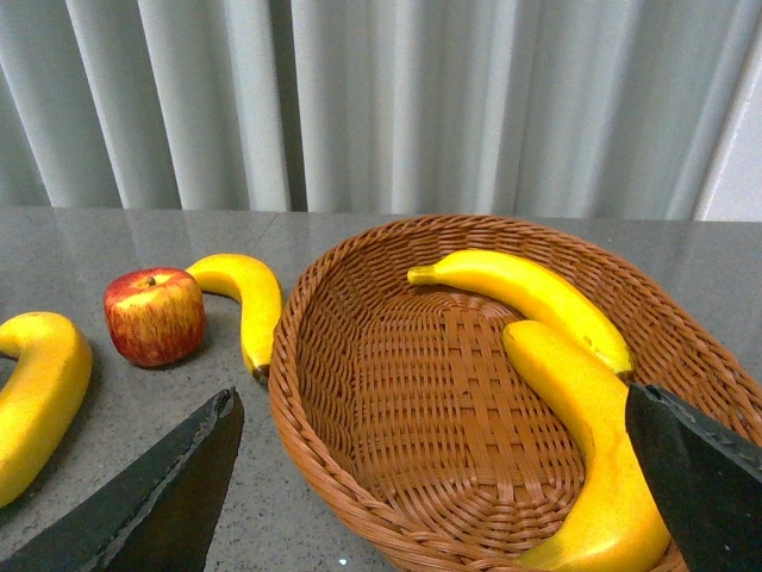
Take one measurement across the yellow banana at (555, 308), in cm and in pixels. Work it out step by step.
Actual size ~ 16.0 cm
Opposite edges: (442, 259), (623, 338)
Size in the image = sqrt((623 - 442)**2 + (338 - 259)**2) = 197 px
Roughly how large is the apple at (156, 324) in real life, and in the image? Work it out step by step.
Actual size ~ 7.5 cm
Opposite edges: (148, 268), (162, 365)
Size in the image = sqrt((162 - 148)**2 + (365 - 268)**2) = 98 px
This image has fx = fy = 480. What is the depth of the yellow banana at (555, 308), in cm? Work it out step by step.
Depth = focal length * actual size / size in the image = 480 * 16.0 / 197 = 39.0 cm
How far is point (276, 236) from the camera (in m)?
0.571
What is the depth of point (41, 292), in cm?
45.1
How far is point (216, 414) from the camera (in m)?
0.087
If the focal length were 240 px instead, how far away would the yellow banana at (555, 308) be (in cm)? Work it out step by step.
Depth = focal length * actual size / size in the image = 240 * 16.0 / 197 = 19.5 cm
